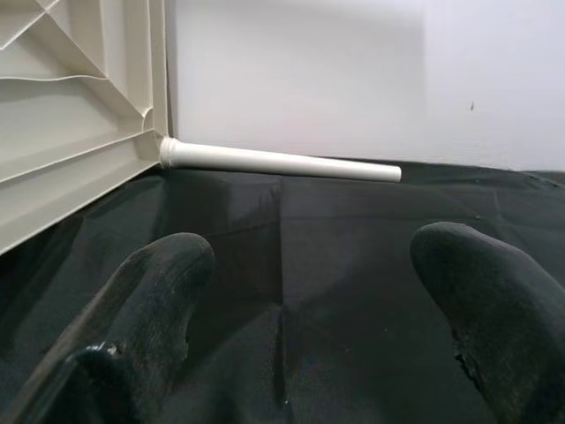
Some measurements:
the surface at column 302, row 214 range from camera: 37.5 cm
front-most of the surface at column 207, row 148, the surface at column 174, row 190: The surface at column 174, row 190
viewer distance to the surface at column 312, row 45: 56.2 cm
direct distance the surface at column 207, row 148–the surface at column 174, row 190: 11.3 cm
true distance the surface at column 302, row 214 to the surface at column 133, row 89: 26.2 cm
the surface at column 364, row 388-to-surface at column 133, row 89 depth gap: 28.1 cm
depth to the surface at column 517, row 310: 6.5 cm
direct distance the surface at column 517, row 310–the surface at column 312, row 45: 56.8 cm
